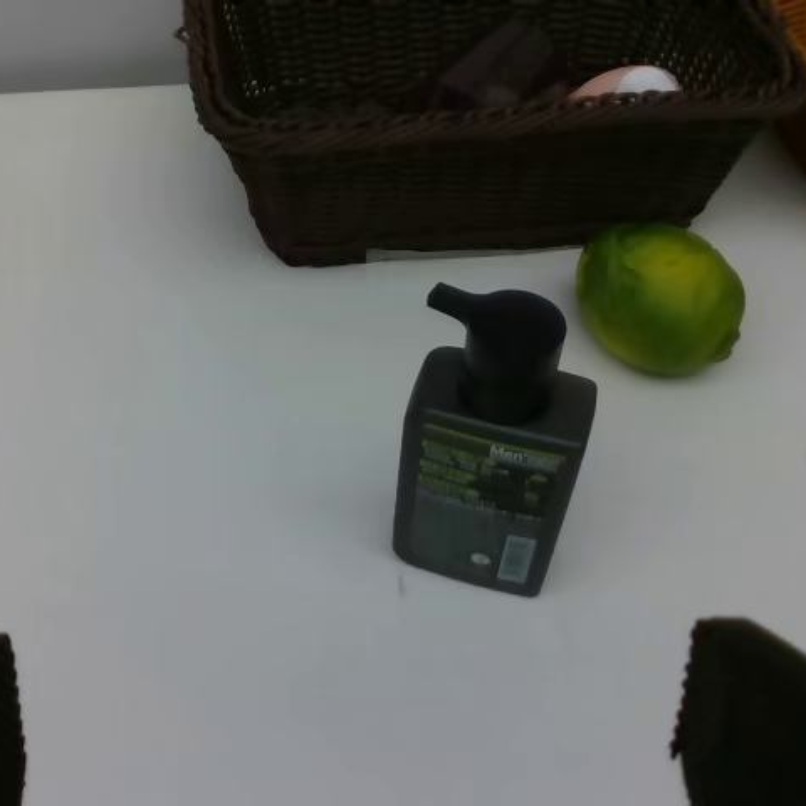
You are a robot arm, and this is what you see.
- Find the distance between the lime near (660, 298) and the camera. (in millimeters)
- 461 mm
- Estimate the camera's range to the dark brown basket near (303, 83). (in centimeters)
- 61.1 cm
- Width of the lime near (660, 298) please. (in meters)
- 0.073 m
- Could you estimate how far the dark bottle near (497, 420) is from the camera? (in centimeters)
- 34.5 cm
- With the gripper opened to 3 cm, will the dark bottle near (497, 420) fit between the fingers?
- no
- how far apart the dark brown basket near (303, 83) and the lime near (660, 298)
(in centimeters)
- 26.5 cm
